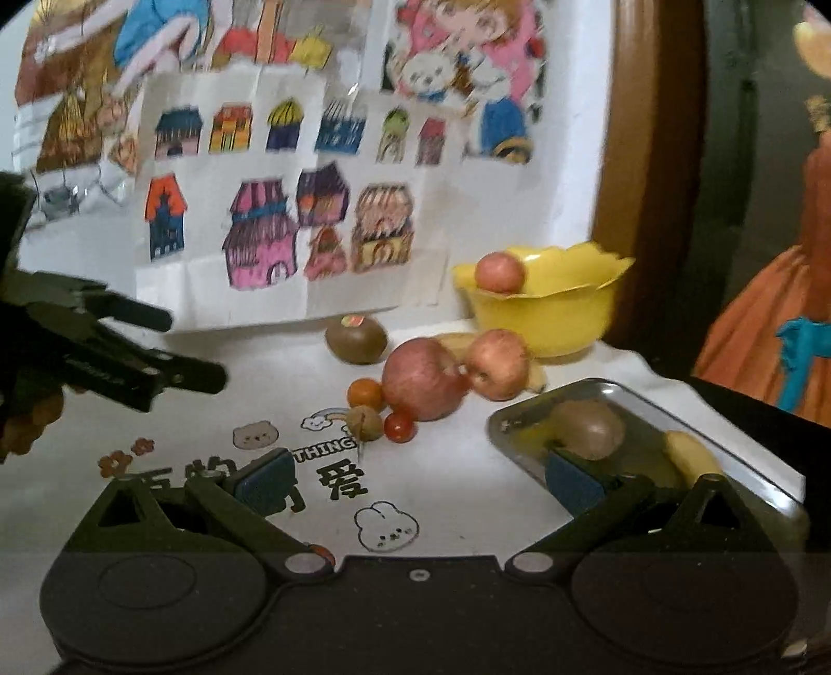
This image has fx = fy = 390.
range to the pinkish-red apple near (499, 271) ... 47 cm
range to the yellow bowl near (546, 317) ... 38 cm
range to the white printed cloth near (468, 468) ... 29 cm
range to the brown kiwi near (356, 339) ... 39 cm
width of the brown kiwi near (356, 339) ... 7 cm
